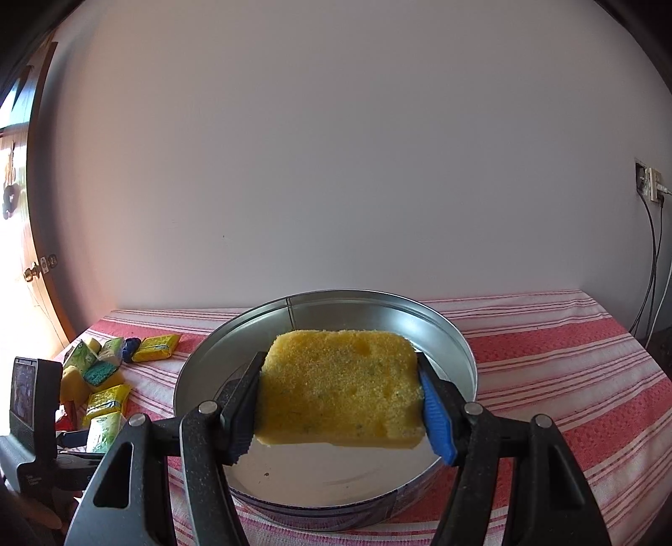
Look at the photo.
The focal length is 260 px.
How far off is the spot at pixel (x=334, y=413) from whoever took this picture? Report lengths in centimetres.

about 9.1 centimetres

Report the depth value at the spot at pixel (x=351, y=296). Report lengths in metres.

about 0.324 metres

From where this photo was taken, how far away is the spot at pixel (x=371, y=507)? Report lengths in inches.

about 3.8 inches

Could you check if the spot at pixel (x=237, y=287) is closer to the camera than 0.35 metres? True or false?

false

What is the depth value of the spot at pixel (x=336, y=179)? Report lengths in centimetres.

about 35.6 centimetres

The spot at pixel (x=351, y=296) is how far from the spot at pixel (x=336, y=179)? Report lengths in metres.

about 0.175 metres

